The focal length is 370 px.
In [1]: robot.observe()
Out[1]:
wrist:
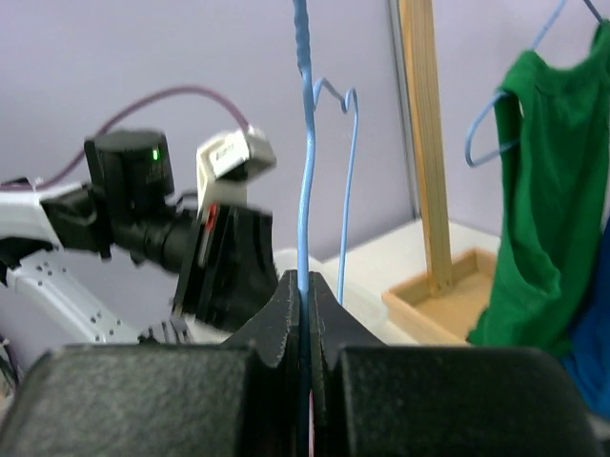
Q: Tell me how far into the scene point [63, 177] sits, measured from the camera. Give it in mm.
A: 682 mm
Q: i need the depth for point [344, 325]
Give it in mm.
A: 91 mm
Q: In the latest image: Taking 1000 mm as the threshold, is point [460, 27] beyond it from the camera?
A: no
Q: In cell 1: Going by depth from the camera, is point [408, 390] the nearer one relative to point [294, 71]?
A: yes
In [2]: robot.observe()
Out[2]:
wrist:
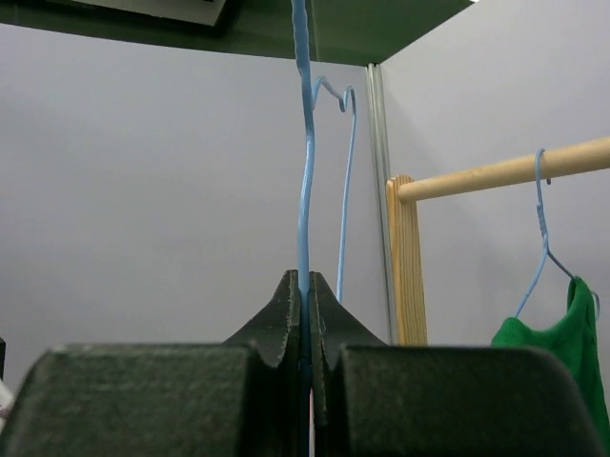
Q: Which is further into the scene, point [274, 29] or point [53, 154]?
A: point [274, 29]
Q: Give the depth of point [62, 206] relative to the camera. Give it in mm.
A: 665 mm
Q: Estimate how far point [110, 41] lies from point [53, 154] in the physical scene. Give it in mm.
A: 244 mm
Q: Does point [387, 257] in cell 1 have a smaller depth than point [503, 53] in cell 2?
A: no
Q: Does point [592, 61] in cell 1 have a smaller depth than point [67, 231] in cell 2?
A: yes
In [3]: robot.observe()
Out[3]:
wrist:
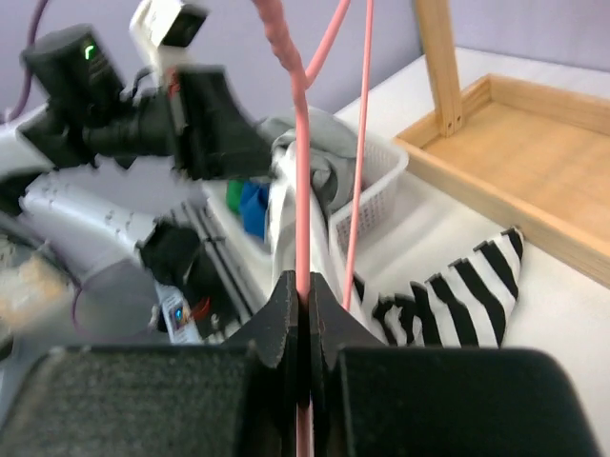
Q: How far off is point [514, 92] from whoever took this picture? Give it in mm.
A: 645 mm
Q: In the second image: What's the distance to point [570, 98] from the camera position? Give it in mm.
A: 583 mm
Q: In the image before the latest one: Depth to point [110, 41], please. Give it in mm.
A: 707 mm
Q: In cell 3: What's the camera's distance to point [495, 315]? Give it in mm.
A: 425 mm
